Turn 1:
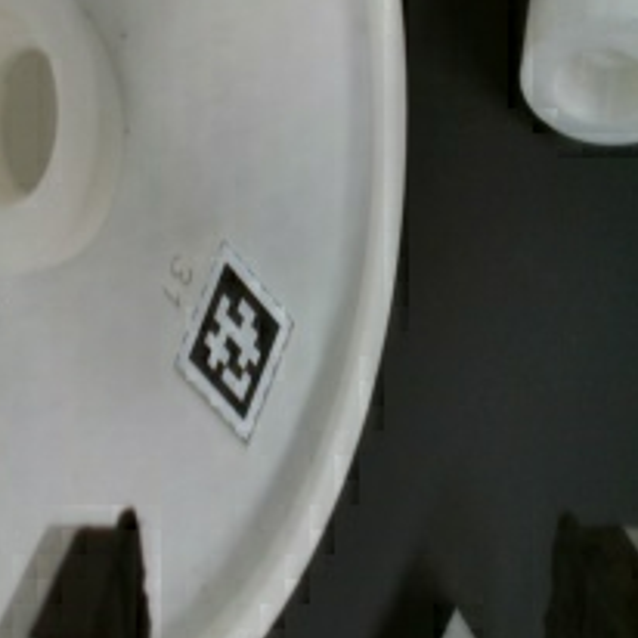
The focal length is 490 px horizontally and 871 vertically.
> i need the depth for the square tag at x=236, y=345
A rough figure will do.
15 cm
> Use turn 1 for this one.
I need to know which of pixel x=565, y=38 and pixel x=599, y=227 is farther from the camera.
pixel x=599, y=227
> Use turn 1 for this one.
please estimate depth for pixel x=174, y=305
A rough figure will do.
14 cm
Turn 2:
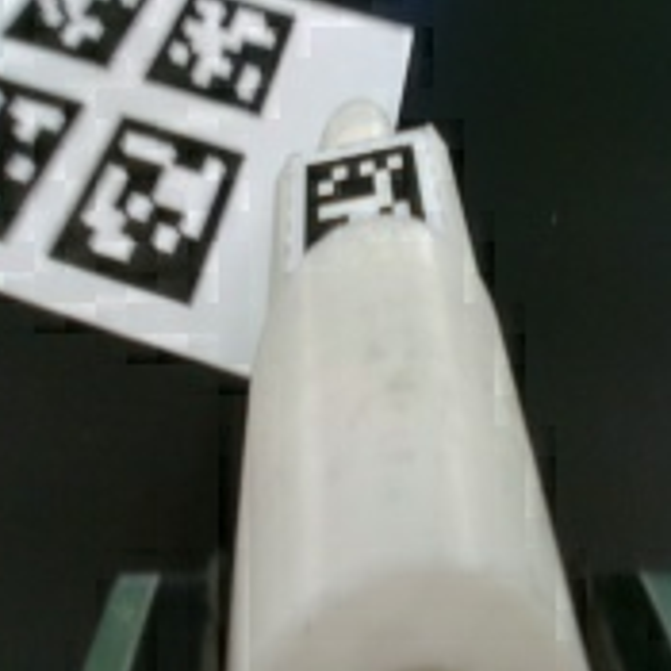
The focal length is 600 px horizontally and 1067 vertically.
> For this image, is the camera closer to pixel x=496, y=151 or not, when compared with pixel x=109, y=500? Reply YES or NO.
NO
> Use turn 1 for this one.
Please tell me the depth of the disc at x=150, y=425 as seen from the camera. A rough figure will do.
14 cm
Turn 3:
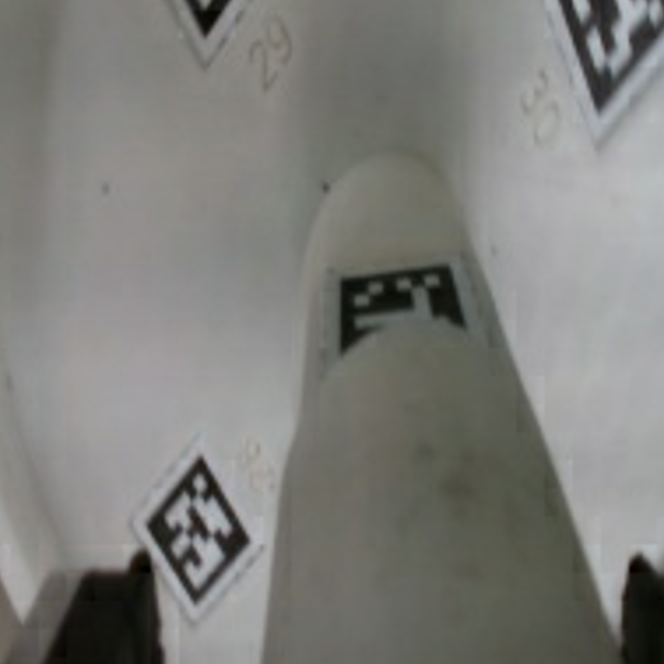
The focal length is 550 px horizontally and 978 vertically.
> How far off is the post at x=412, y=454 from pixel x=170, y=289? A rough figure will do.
9 cm
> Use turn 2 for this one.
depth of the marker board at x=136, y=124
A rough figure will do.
20 cm
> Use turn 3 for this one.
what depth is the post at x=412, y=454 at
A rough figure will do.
6 cm
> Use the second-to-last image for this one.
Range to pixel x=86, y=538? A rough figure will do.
13 cm
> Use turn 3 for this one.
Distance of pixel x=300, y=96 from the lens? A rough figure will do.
12 cm
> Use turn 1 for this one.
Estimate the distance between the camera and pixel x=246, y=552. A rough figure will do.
15 cm
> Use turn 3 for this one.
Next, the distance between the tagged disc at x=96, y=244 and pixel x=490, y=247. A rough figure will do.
9 cm
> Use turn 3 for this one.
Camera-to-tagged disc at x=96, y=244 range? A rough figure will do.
13 cm
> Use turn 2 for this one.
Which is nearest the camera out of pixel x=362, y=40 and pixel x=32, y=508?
pixel x=32, y=508
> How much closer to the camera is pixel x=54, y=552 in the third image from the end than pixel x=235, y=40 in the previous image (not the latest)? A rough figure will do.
15 cm
